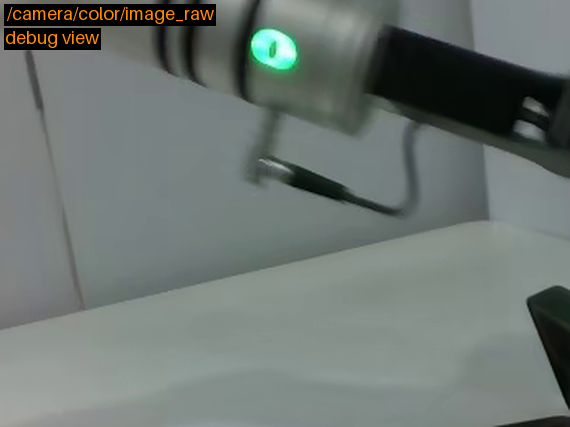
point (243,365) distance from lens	0.62 m
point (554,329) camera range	0.44 m
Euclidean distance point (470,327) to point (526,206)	0.22 m
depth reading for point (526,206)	0.84 m
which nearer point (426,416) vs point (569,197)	point (426,416)
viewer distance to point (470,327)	0.65 m
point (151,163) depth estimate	0.78 m
